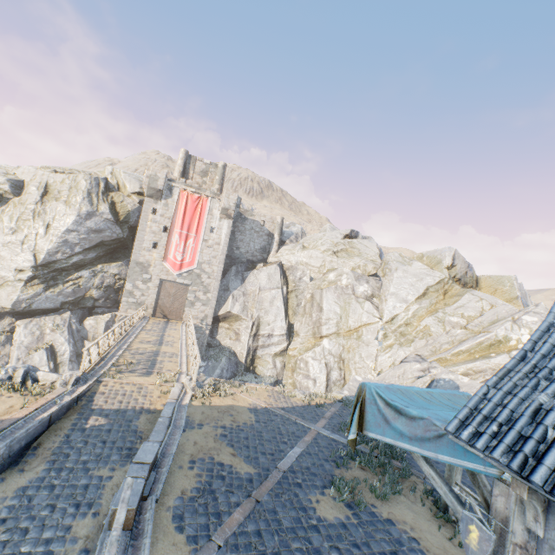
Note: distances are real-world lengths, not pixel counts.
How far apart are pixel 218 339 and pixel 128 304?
379 inches

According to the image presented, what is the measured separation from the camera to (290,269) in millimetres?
33688

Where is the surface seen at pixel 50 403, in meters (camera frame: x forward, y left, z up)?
(8.61, 7.04, -3.91)

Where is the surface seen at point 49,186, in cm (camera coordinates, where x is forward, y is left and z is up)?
(2788, 2287, 919)

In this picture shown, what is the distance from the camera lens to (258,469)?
754 cm

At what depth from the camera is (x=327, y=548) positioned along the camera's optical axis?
18.0ft

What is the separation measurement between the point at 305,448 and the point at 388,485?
253 cm

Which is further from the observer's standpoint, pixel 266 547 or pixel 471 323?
pixel 471 323

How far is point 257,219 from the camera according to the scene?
1373 inches

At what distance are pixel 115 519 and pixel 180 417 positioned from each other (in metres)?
5.76

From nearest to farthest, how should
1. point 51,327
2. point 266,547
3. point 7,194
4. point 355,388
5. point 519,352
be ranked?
point 519,352, point 266,547, point 355,388, point 51,327, point 7,194

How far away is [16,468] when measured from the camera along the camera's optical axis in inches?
270

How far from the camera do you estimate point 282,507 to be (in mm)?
6324

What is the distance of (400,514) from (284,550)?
3375 millimetres

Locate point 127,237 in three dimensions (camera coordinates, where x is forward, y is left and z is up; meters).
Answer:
(29.31, 15.80, 4.26)

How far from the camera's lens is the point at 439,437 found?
4590 millimetres

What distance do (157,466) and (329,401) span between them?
9.28 metres

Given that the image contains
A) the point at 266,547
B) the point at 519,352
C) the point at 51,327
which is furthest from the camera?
the point at 51,327

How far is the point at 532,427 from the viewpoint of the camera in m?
3.04

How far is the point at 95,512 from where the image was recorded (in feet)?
20.7

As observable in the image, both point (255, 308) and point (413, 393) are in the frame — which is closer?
point (413, 393)

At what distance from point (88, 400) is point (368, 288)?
2386cm

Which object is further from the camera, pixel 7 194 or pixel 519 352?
pixel 7 194
